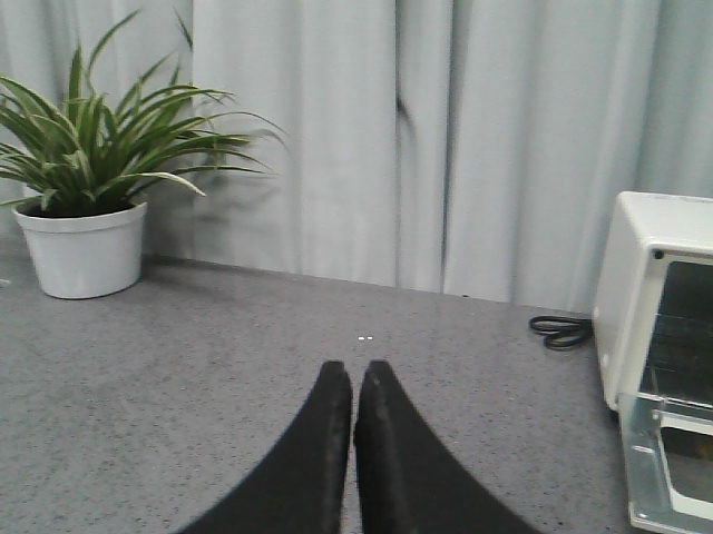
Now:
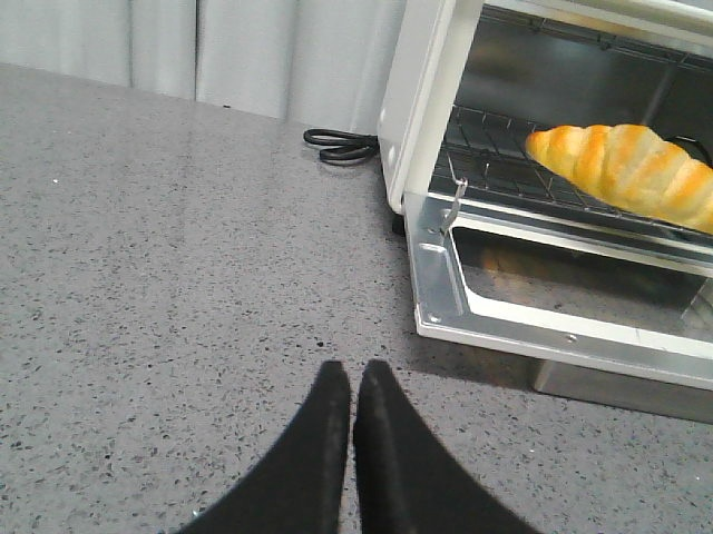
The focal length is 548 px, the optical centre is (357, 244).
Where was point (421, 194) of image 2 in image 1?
[632, 394]
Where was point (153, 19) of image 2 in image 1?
[413, 241]
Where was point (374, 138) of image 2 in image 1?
[590, 322]
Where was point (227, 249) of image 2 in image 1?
[485, 437]
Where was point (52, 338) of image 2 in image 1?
hidden
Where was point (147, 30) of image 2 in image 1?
[409, 248]
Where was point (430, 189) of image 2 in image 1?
[640, 389]
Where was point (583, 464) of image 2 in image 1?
out of view
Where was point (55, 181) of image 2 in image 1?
hidden
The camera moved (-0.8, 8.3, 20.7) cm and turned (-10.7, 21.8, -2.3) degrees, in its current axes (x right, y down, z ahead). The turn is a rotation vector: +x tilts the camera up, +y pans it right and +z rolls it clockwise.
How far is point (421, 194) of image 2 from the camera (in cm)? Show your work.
Same point in image 1: (632, 394)
Lens distortion: small
Corrected for the turn = (632, 394) rotated by (10.7, -21.8, 2.3) degrees = (395, 283)
Shift in y = 283 - 194 = 89 px
Pixels from centre = 283 - 244 = 39 px
Depth = (focal length × move down - pixels from centre × move ahead) / shift = (548 × 8.3 - 39 × 20.7) / 89 = (4548.4 - 807.3) / 89 = 3741.1 / 89 = 42.0 cm
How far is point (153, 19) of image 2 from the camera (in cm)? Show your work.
Same point in image 1: (413, 241)
Lens distortion: small
Corrected for the turn = (413, 241) rotated by (10.7, -21.8, 2.3) degrees = (201, 132)
Shift in y = 132 - 19 = 113 px
Pixels from centre = 132 - 244 = -112 px
Depth = (focal length × move down - pixels from centre × move ahead) / shift = (548 × 8.3 - (-112) × 20.7) / 113 = (4548.4 - (-2318.4)) / 113 = 6866.8 / 113 = 60.8 cm
